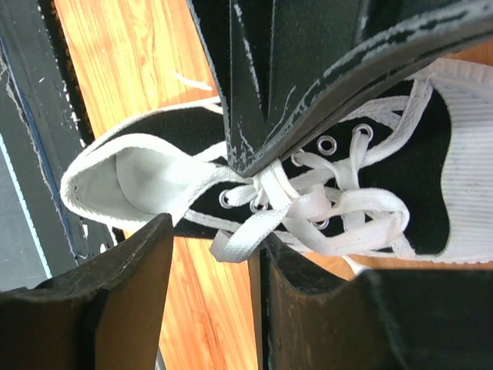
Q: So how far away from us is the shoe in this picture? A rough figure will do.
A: approx. 139 millimetres
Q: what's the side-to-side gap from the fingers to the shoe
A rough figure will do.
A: 90 millimetres to the right
